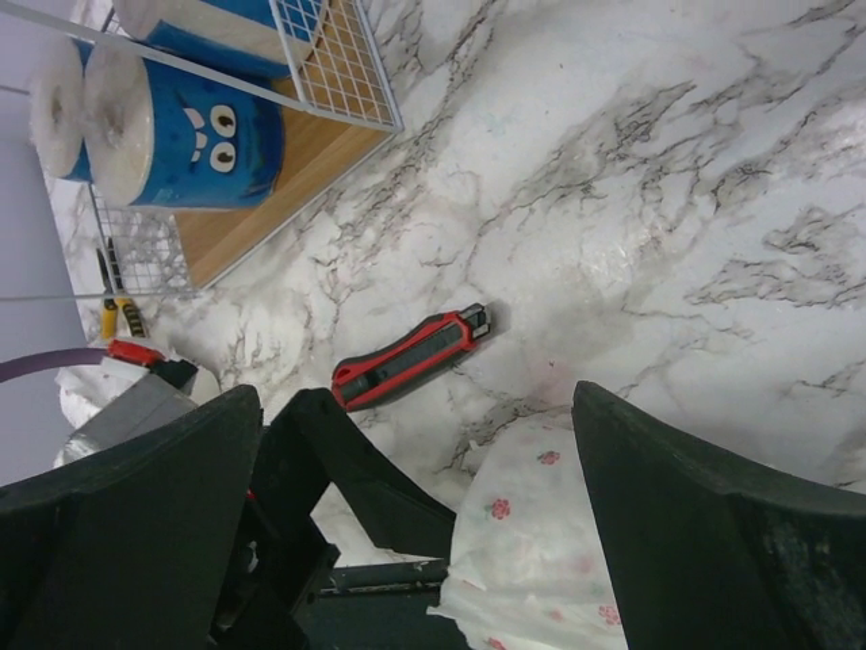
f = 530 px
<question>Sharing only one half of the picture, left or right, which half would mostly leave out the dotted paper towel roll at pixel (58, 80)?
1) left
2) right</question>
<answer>2)</answer>
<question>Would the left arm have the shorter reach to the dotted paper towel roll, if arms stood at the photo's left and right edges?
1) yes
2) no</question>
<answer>1)</answer>
